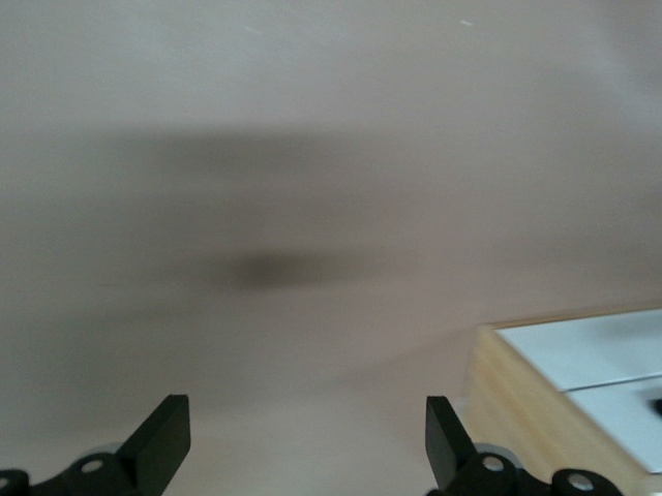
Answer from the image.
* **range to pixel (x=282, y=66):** 30 cm
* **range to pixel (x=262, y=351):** 39 cm
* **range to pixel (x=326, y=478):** 48 cm
